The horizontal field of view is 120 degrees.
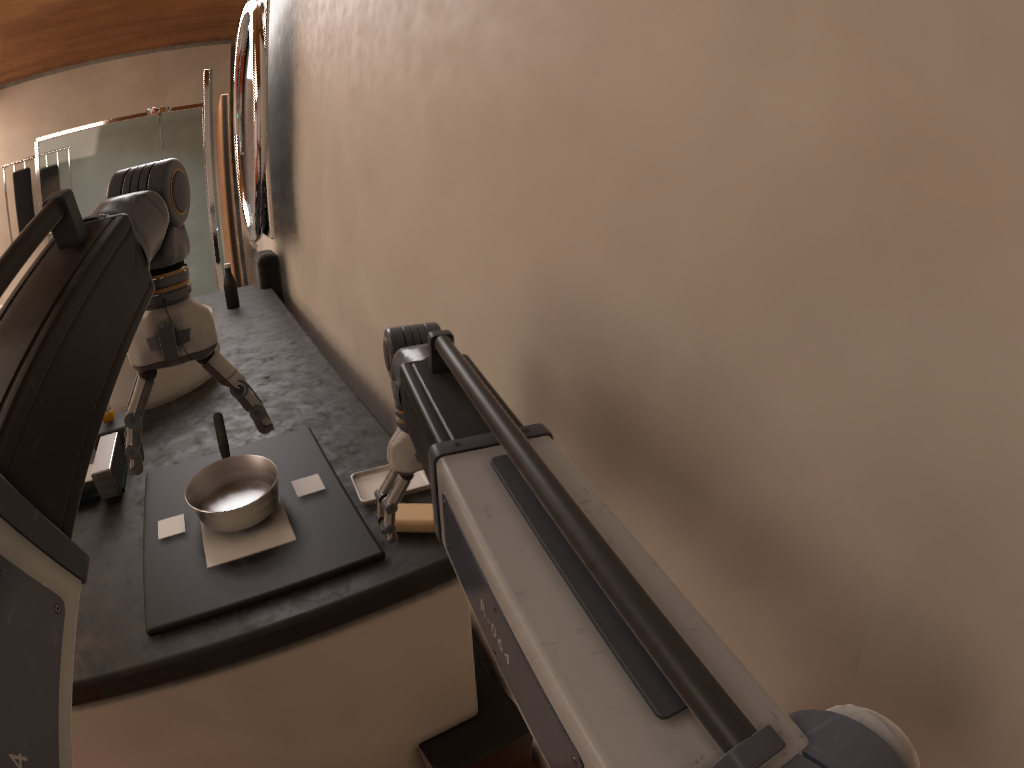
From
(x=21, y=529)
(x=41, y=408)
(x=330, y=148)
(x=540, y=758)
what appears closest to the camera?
(x=21, y=529)

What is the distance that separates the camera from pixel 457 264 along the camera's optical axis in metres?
0.763

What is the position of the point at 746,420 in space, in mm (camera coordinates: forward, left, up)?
(402, -208, -32)

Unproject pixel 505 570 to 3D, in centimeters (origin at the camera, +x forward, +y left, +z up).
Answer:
(23.3, 0.3, -9.3)

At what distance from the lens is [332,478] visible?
2.702ft

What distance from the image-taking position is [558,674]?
180 mm

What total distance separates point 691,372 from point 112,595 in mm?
845

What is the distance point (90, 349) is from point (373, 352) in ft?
3.407

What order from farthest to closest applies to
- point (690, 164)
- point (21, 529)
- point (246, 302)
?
point (246, 302), point (690, 164), point (21, 529)

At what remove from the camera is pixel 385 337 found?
0.551 meters

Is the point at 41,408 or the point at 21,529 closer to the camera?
the point at 21,529

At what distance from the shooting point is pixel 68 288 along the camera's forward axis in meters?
0.192

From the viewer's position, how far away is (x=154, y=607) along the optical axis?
0.510 meters

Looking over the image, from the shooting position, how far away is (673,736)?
151 millimetres

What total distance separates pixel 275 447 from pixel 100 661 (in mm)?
552

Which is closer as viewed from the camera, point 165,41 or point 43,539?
point 43,539

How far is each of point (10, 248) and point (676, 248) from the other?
49.9cm

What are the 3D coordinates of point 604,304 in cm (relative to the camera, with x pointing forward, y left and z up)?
(51.8, -10.0, 8.6)

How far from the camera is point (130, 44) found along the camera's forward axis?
8.809 feet

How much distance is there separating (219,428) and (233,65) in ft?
15.587

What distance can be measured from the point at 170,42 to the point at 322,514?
499.8cm

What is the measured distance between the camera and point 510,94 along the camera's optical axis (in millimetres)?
551

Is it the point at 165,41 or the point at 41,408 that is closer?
the point at 41,408
